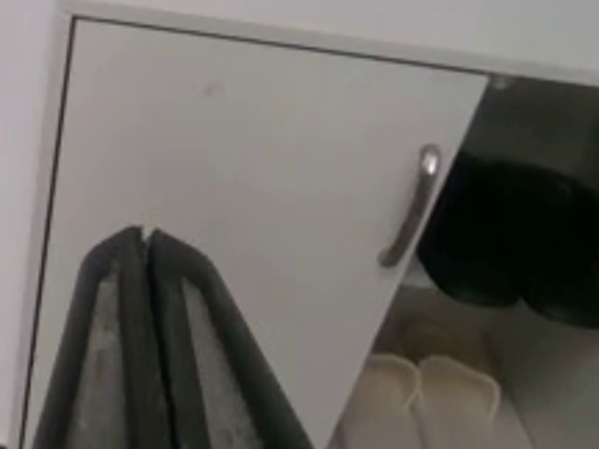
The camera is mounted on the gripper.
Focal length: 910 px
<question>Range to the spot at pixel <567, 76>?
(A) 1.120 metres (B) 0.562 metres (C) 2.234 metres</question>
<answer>(B)</answer>
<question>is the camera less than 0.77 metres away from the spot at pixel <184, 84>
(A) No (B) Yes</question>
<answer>(B)</answer>
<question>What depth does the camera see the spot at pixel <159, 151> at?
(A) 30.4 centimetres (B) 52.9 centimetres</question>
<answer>(B)</answer>
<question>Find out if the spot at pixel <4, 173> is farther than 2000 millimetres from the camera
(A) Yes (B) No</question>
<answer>(B)</answer>
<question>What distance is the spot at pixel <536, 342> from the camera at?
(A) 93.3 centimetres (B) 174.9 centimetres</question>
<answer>(A)</answer>
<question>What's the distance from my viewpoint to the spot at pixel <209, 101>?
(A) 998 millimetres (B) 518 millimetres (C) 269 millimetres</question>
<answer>(B)</answer>
